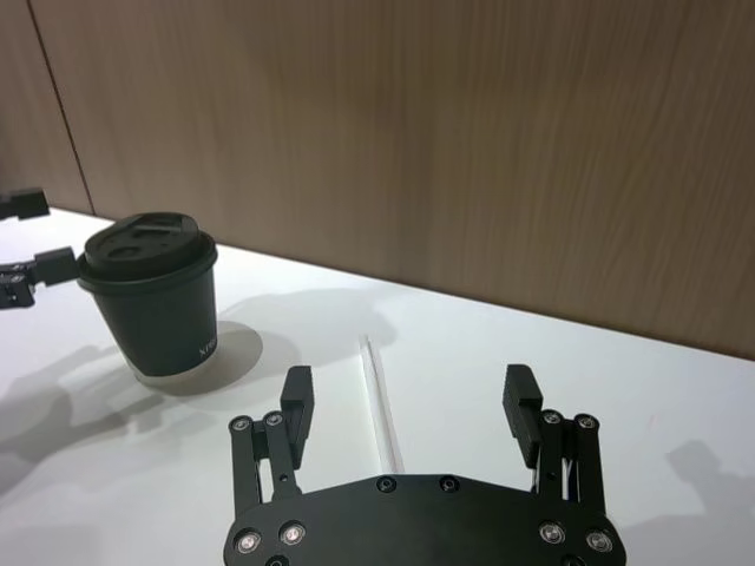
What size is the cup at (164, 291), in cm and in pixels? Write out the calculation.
Real size ≈ 11.7 cm
Opposite edges: (120, 221), (208, 361)
Size in pixels = sqrt((208 - 120)^2 + (361 - 221)^2) = 165 px
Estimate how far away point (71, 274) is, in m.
0.26
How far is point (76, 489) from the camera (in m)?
0.26
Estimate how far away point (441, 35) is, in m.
0.35
